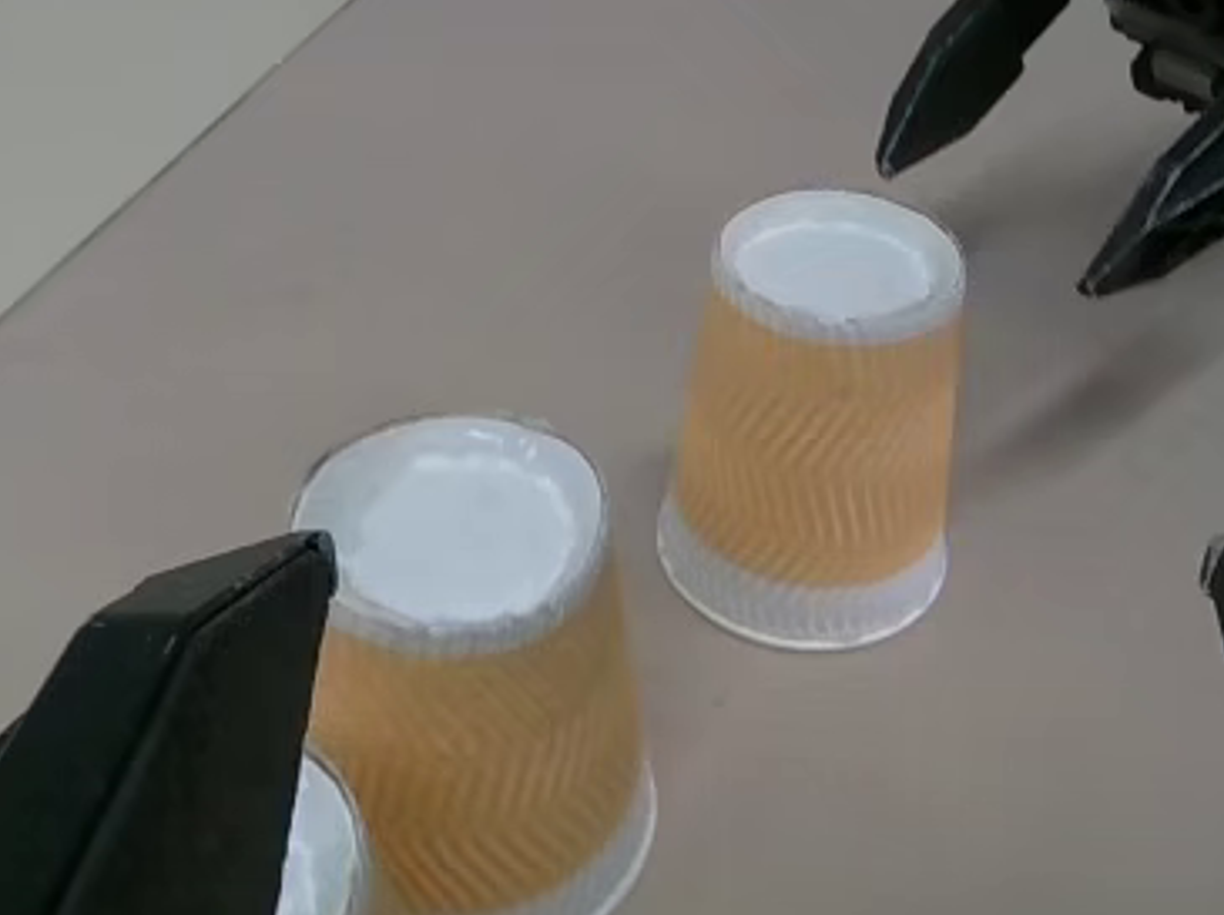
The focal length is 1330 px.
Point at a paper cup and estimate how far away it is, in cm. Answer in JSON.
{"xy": [803, 527], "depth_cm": 28.9}
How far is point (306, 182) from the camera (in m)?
0.456
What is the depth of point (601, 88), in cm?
51.2
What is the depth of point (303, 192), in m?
0.450
